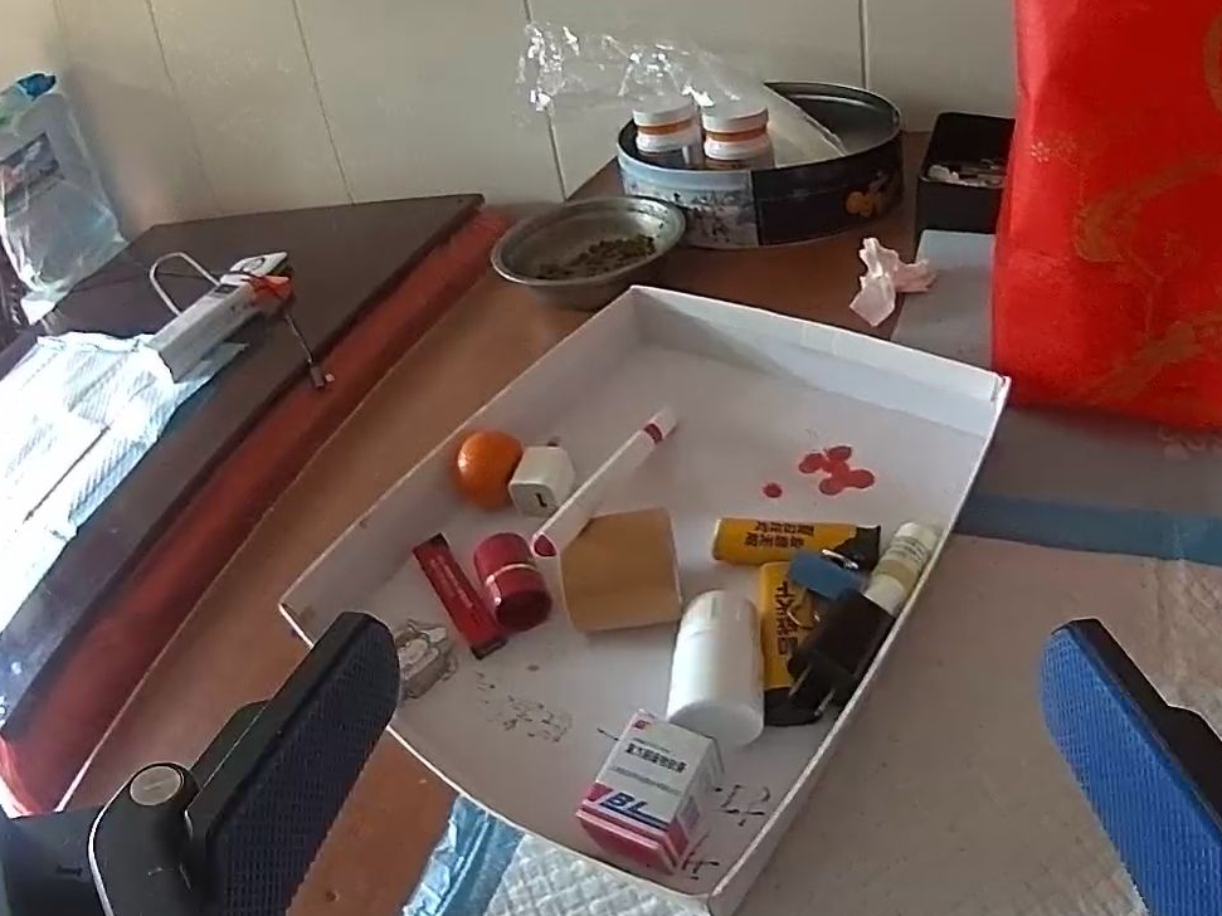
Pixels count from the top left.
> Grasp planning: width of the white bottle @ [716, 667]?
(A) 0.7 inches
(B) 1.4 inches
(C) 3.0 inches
B
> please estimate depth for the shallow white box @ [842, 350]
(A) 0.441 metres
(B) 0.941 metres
A
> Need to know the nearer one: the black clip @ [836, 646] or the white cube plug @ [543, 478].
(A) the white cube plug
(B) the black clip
B
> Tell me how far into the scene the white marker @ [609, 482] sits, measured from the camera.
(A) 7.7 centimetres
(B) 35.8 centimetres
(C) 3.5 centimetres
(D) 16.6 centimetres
B
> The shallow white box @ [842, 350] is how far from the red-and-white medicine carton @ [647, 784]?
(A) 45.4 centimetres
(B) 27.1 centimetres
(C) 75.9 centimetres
B
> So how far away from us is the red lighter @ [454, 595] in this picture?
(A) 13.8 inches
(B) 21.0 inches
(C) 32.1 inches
A
